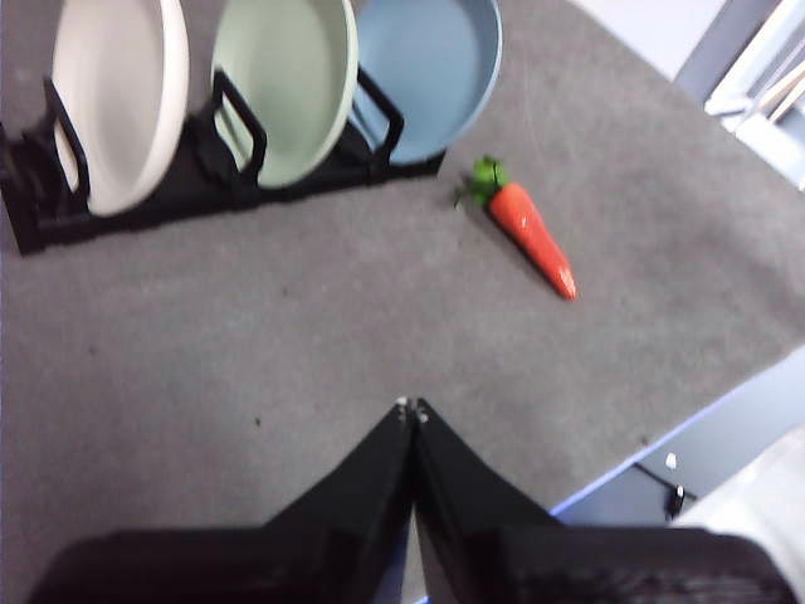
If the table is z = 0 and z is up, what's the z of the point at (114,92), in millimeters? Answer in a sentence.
It's 78 mm up.
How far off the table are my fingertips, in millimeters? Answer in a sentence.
I'd estimate 263 mm.
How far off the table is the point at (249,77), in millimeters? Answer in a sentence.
Its height is 62 mm.
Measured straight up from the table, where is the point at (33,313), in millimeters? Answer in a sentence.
It's 0 mm up.
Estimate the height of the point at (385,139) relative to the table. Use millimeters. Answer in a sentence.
It's 45 mm up.
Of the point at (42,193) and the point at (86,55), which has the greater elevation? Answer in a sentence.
The point at (86,55) is higher.
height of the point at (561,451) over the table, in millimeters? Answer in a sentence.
Its height is 0 mm.
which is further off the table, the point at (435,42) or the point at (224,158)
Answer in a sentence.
The point at (435,42) is higher.
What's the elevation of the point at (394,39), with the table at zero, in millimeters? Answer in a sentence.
Its height is 93 mm.
